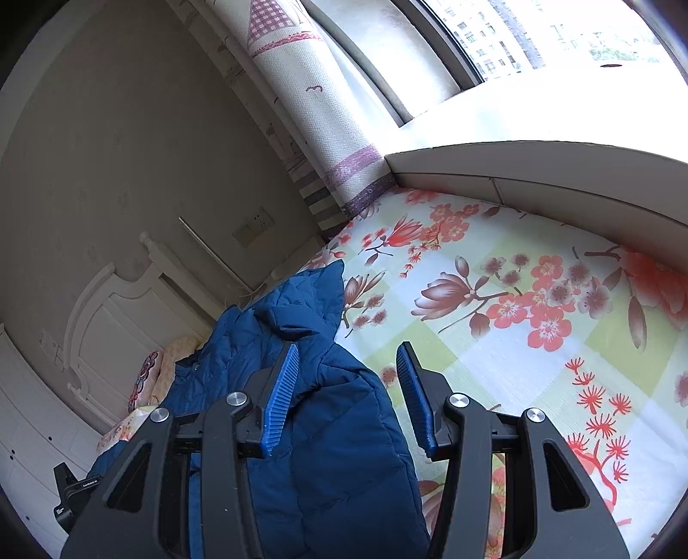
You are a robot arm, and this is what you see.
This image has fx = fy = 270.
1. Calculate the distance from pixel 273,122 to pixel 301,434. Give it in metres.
0.739 m
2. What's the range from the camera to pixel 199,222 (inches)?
35.6 in
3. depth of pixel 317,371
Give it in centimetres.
15.9 cm
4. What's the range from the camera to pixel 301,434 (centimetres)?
13.8 cm
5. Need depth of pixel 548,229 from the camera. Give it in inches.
6.1 in
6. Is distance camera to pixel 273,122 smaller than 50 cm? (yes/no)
No
